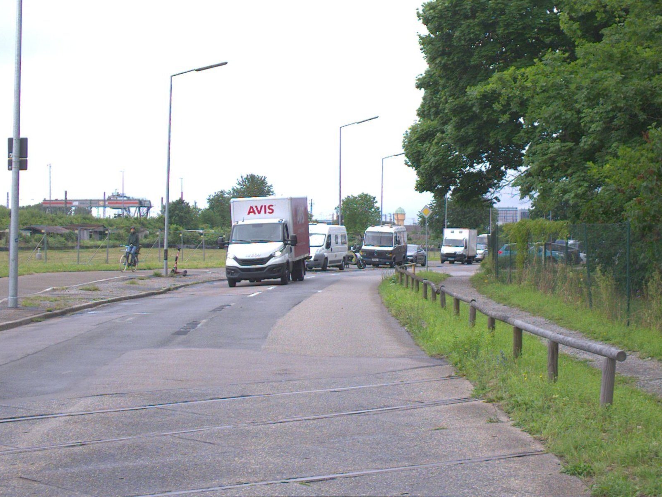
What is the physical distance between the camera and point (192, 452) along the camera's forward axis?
1001cm

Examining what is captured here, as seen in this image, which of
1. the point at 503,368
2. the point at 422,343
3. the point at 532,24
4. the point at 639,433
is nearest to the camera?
the point at 639,433

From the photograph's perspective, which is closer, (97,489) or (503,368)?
(97,489)

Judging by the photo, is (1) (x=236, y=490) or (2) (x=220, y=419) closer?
(1) (x=236, y=490)

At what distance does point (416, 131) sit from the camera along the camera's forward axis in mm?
50782

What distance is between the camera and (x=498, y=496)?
326 inches

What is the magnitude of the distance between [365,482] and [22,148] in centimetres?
2121

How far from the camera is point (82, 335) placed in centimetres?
2091

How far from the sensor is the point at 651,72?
27864 mm

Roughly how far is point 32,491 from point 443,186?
145 ft

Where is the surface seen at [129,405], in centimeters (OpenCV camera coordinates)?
(-182, 141, 1285)

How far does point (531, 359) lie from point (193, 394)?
12.8ft

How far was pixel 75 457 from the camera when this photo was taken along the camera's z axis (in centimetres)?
987

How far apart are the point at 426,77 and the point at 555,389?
34618 mm

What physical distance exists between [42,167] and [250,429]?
18.5 metres

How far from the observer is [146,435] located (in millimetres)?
10909

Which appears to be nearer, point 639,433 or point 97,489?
point 97,489

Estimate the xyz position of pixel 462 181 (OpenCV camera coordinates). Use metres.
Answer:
(4.74, -2.38, 50.98)

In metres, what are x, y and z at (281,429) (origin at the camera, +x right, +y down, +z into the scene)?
(-0.40, 1.43, 11.30)

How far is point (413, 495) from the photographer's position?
27.6 feet

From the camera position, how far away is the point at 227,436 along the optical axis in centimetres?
1095

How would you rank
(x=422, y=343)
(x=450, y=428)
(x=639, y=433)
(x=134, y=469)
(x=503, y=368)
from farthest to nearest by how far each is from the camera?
(x=422, y=343) → (x=503, y=368) → (x=450, y=428) → (x=639, y=433) → (x=134, y=469)

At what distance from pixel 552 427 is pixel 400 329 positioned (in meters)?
12.4
